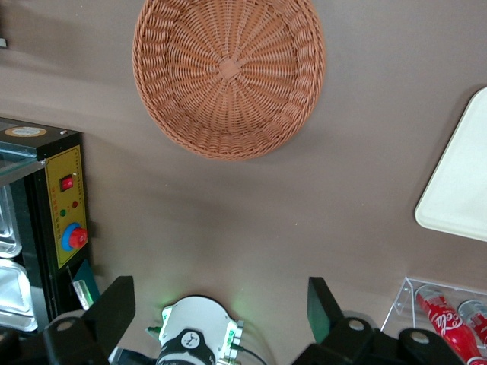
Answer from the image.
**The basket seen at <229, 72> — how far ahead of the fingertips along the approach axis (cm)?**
36.2 centimetres

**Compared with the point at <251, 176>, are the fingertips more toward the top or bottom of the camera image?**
bottom

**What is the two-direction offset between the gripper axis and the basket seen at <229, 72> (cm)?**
1.3 centimetres left, then 18.5 centimetres up

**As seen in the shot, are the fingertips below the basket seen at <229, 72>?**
yes

